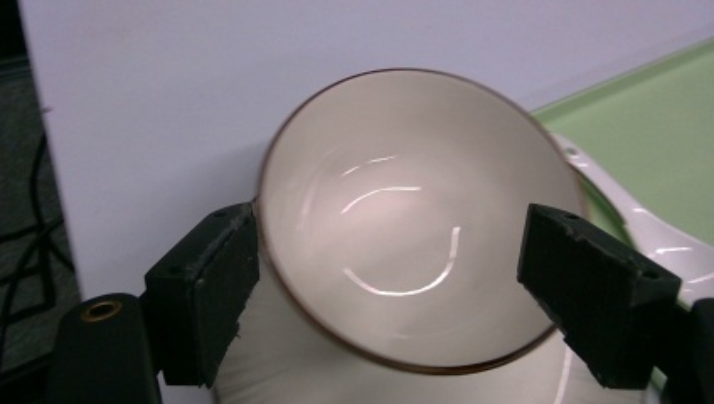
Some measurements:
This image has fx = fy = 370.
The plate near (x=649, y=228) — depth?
8.0 in
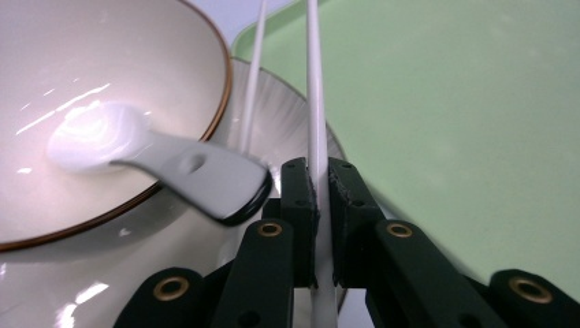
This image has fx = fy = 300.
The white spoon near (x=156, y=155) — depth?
3.3 in
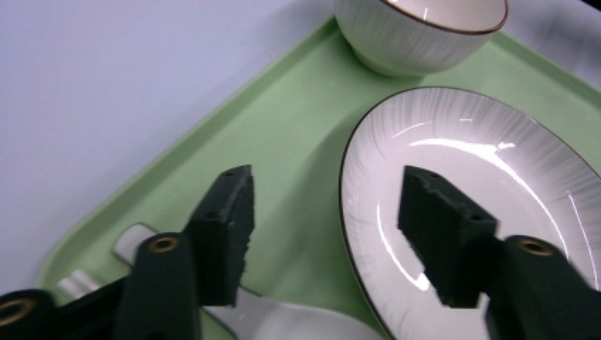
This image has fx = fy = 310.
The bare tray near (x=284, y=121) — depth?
7.7 in
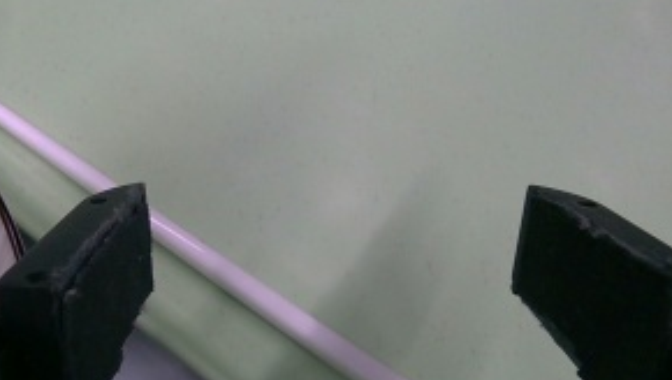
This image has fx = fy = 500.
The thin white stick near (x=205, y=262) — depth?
5.1 in
